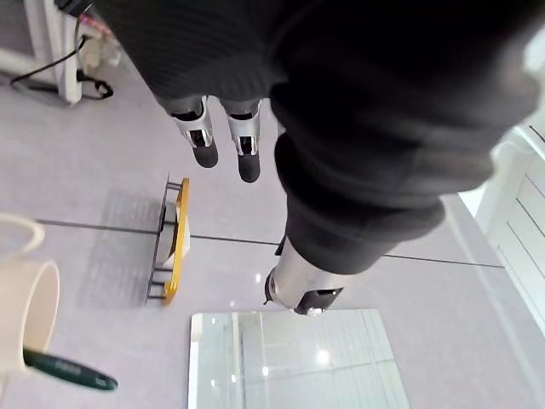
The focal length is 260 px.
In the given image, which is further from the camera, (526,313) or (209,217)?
(526,313)

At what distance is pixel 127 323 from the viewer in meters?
0.503

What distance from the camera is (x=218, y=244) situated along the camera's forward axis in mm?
689

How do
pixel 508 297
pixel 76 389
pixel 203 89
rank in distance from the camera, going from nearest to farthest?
1. pixel 203 89
2. pixel 76 389
3. pixel 508 297

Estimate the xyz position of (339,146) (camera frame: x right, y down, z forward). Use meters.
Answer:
(0.024, -0.028, 0.104)

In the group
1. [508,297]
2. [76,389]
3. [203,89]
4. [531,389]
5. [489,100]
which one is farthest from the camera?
[508,297]

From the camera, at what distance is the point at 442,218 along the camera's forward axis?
0.505 ft

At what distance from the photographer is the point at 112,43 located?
868mm

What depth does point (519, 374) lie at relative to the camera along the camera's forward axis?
95.6 centimetres

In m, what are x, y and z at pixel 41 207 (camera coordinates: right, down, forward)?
(-0.494, -0.017, 0.537)

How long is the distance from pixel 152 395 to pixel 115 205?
40.9cm

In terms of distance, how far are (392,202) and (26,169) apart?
75.4 centimetres

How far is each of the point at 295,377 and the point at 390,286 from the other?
46.2cm

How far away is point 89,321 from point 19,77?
643 mm

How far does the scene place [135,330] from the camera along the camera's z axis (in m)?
0.505

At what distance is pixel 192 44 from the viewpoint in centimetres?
9.2

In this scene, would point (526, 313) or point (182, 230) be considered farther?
point (526, 313)

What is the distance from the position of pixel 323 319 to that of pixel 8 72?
41.03 inches

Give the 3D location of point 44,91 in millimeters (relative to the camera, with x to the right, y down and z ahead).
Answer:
(-631, -335, 690)

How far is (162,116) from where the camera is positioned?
0.850 m

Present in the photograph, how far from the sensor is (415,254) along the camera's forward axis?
3.335 ft

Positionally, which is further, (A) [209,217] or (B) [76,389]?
(A) [209,217]

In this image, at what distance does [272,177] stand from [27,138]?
66.1 centimetres
